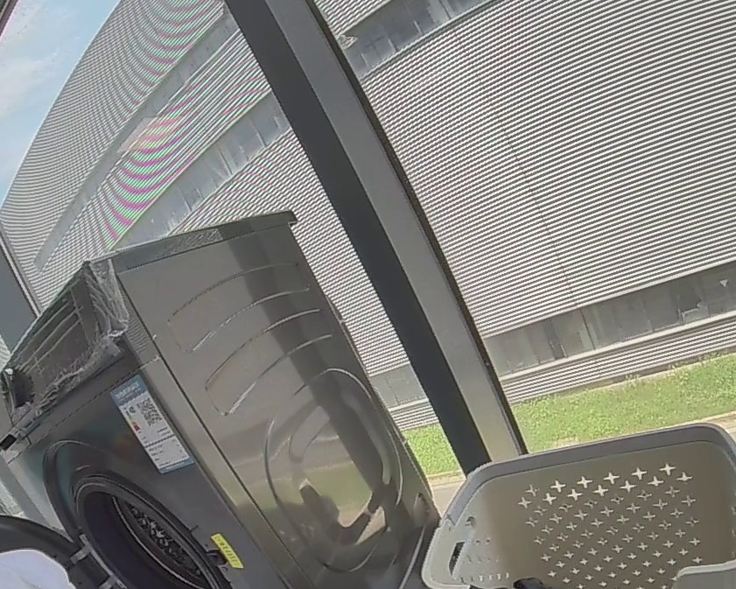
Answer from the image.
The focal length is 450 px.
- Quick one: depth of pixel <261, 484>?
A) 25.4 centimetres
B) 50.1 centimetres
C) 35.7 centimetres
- B)
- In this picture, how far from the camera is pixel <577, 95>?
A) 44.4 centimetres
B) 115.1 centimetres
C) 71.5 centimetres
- C)
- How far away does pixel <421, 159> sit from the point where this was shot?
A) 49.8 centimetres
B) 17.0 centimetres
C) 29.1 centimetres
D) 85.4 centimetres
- D)
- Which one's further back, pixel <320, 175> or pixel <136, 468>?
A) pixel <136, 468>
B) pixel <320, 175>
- B)
